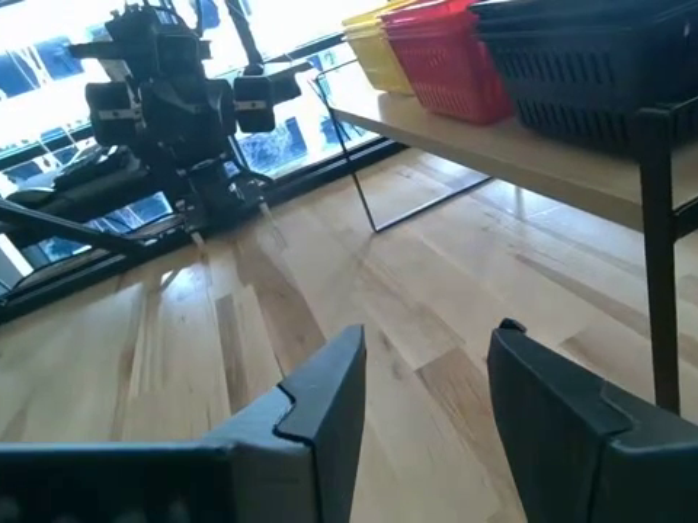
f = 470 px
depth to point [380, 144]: 801 millimeters
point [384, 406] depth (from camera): 317 millimeters
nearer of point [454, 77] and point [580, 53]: Point [580, 53]
